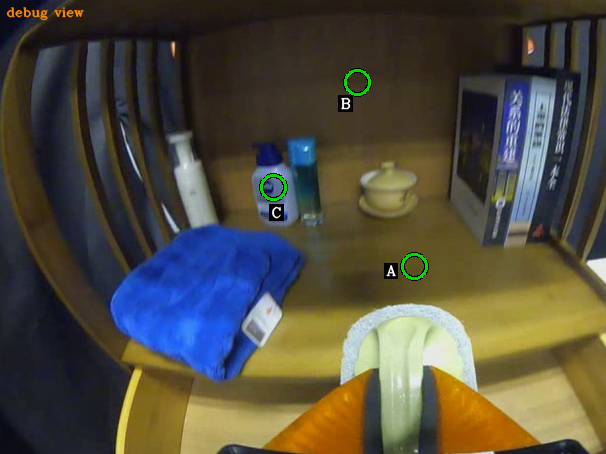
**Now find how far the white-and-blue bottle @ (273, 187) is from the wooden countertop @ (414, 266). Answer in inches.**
Approximately 9.4 inches

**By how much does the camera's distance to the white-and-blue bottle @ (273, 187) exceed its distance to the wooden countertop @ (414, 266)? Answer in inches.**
Approximately 4.2 inches

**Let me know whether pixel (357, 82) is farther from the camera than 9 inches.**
Yes

